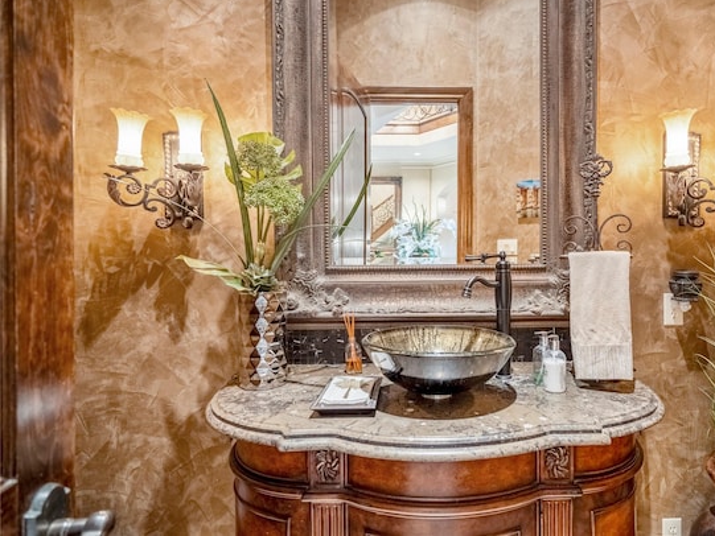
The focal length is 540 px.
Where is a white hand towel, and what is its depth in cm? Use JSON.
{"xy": [600, 314], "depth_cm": 156.4}
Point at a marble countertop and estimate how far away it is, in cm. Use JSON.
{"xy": [432, 423], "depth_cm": 128.2}
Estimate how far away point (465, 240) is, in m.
1.796
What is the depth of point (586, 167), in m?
1.744
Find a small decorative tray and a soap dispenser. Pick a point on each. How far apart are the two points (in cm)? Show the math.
Small decorative tray: pixel (349, 395), depth ≈ 137.1 cm
Soap dispenser: pixel (554, 367), depth ≈ 148.3 cm
Offset across the image ≈ 54.6 cm
Depth offset = 148.3 − 137.1 = 11.2 cm
Distance = √(offset across the image² + depth offset²) = √(54.6² + 11.2²) = 55.7 cm
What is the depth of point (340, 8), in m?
1.790
